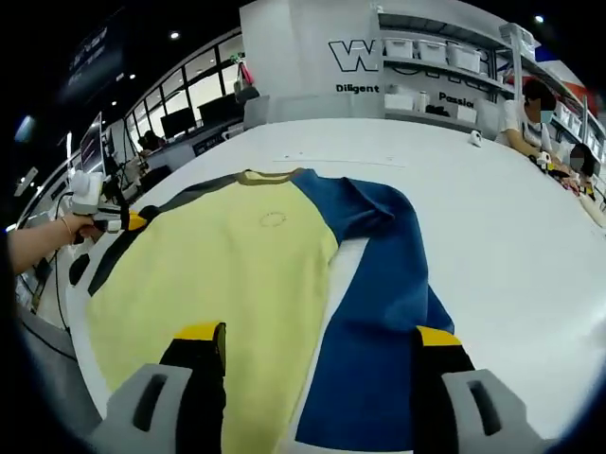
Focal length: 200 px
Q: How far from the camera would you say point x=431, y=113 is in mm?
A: 1413 mm
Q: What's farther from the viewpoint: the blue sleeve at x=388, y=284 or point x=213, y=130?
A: Point x=213, y=130
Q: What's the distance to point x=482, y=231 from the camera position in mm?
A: 191 mm
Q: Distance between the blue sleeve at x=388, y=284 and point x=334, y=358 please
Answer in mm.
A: 73 mm
